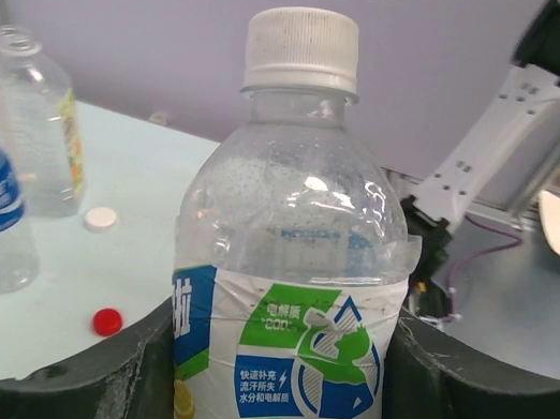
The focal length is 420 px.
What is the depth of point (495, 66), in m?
0.660
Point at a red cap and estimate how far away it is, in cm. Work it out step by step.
Pixel: (106, 322)
Edge pixels: (92, 322), (122, 322)
Apparent size = 122 - 92 = 30 px
Actual size ≈ 3.2 cm
Distance from the camera = focal length * actual size / apparent size = 420 * 3.2 / 30 = 44.8 cm
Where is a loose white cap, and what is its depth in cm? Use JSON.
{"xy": [101, 218], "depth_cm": 57.0}
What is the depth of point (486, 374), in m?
0.074
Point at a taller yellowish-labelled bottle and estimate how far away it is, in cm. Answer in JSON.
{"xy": [39, 124], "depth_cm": 47.1}
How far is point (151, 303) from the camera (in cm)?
50.4
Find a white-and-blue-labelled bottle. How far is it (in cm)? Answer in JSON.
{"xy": [289, 339], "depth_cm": 9.6}
